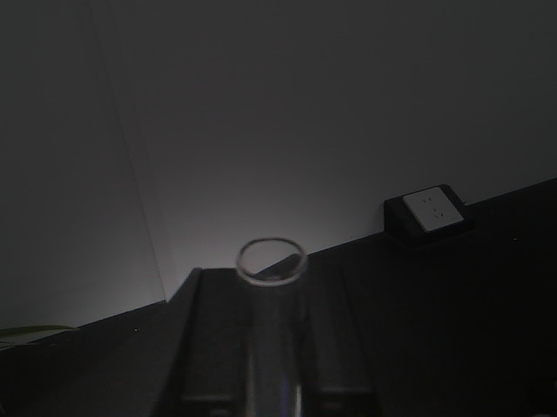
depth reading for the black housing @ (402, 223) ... 811 mm.
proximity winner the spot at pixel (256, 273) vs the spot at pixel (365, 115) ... The spot at pixel (256, 273).
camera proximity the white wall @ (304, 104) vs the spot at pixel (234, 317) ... The spot at pixel (234, 317).
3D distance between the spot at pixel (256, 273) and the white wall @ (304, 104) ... 654 mm.
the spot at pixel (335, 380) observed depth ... 78 mm.
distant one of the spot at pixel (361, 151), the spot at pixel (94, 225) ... The spot at pixel (361, 151).
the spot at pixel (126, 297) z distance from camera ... 720 mm.
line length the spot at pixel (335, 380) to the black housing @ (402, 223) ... 771 mm.
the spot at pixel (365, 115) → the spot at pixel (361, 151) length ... 66 mm.
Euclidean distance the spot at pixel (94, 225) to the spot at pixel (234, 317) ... 626 mm.
